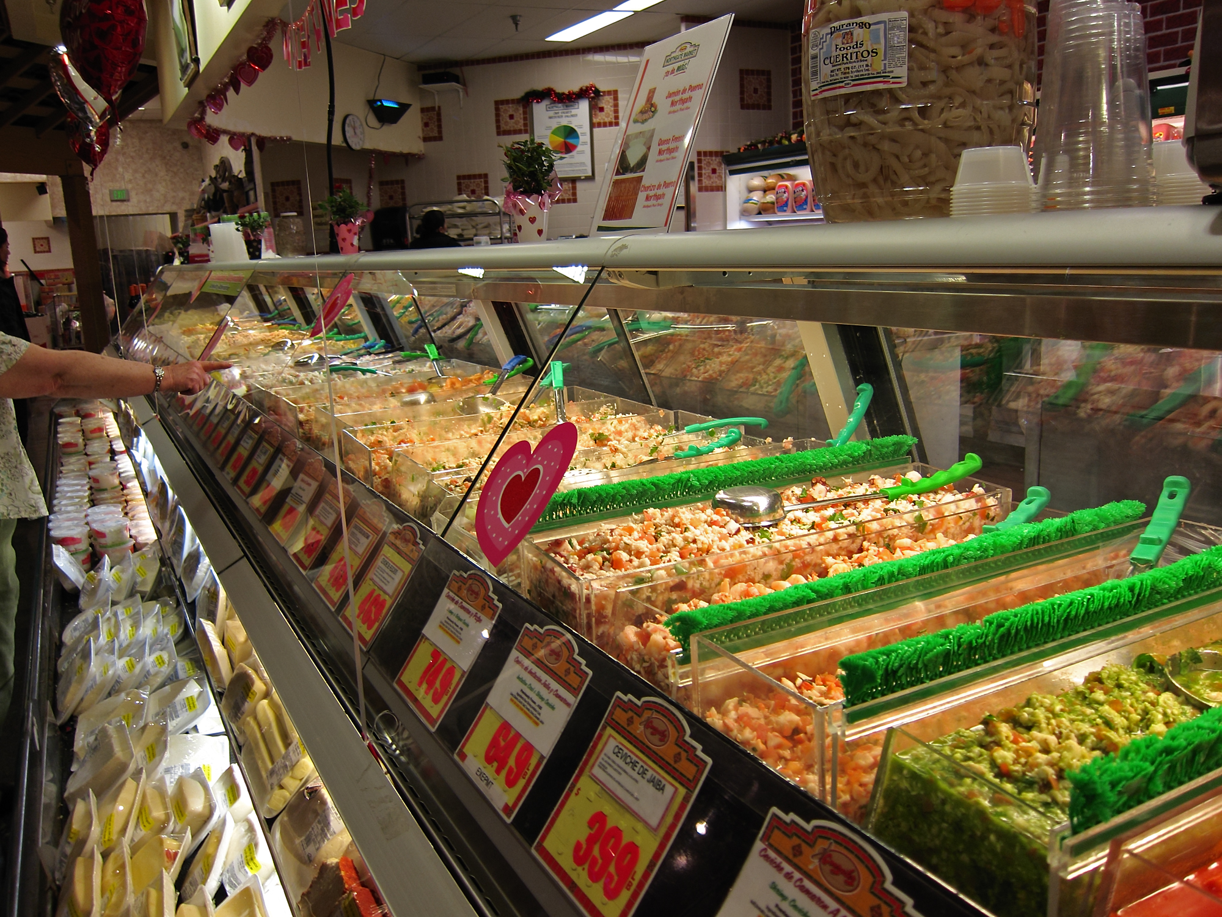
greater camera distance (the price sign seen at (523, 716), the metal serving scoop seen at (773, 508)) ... the metal serving scoop
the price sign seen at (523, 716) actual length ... 16.7 centimetres
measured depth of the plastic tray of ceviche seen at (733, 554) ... 108.5 centimetres
